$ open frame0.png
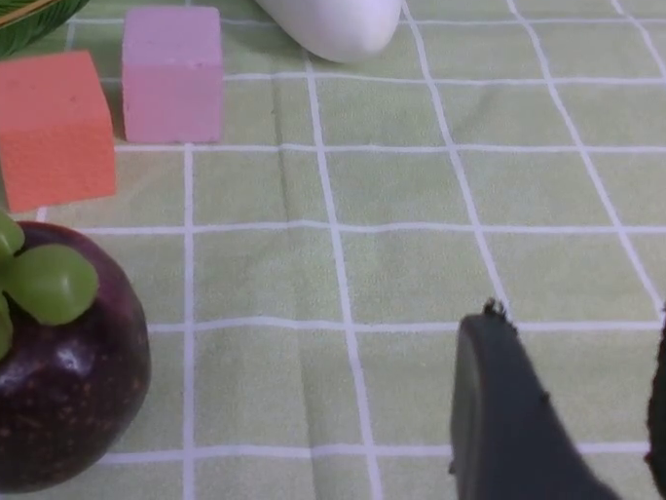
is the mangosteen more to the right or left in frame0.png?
left
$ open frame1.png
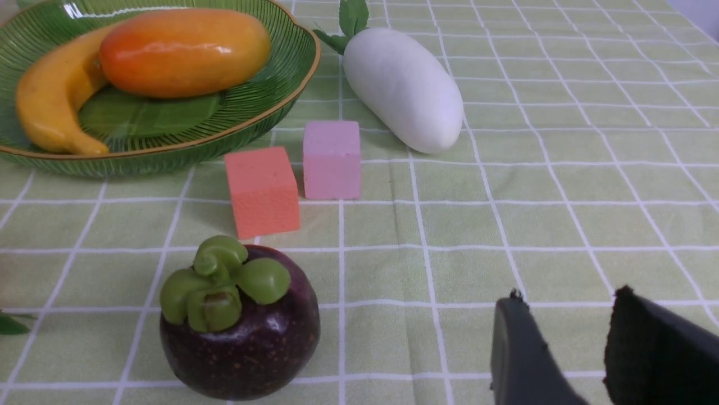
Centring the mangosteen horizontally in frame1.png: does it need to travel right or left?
right
